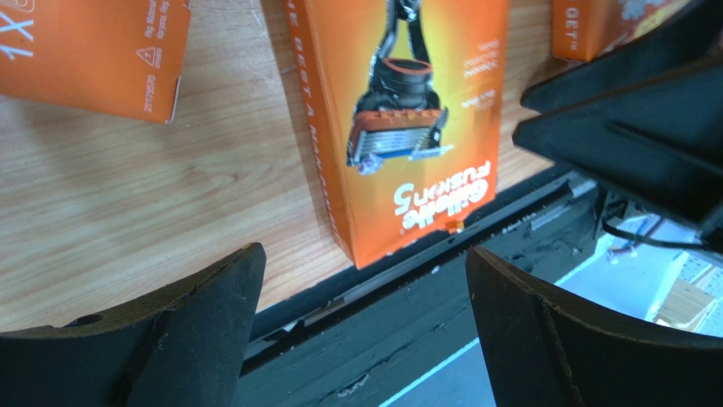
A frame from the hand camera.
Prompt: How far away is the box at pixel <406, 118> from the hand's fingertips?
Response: Approximately 62 mm.

